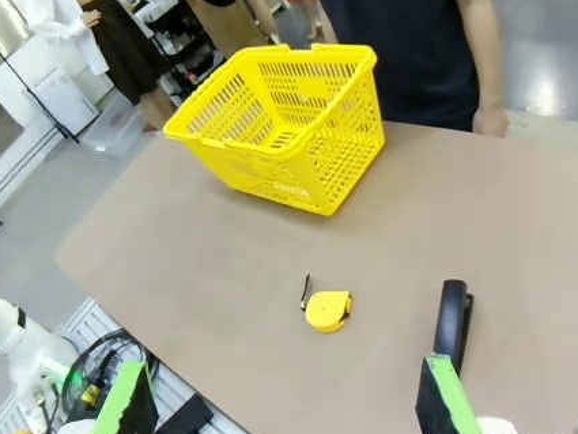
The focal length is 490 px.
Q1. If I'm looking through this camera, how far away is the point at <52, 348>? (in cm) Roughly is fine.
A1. approx. 103 cm

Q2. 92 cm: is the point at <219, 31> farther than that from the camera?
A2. yes

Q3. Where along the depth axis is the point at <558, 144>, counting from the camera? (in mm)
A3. approx. 1859 mm

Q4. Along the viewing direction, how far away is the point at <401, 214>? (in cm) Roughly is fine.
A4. approx. 75 cm

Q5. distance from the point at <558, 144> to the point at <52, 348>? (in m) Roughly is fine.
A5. approx. 1.98 m

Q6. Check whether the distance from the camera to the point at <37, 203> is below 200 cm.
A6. no

